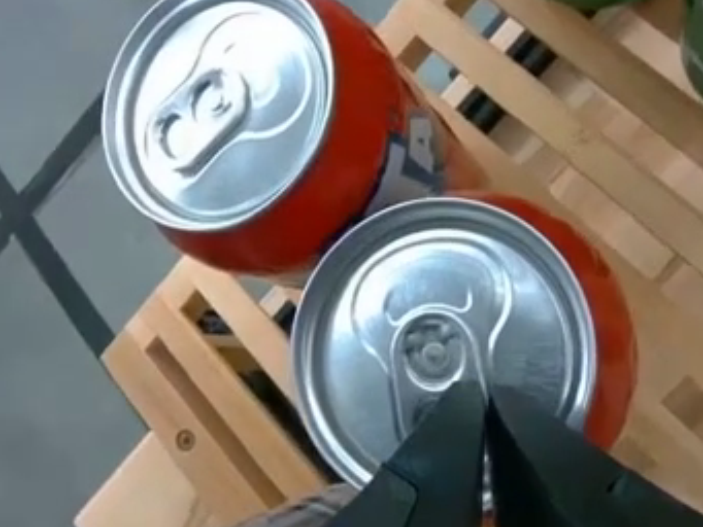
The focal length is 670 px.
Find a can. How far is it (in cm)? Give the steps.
Location: (275, 134)
Opposite edges: (155, 221), (379, 46)
Size in pixels = √((379 − 155)² + (221 − 46)²) = 284 px
Real size ≈ 5.7 cm
Distance from the camera = focal length × real size ÷ size in pixels = 670 × 5.7 ÷ 284 = 13.4 cm
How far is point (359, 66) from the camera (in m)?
0.13
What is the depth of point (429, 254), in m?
0.12
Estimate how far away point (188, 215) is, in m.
0.13
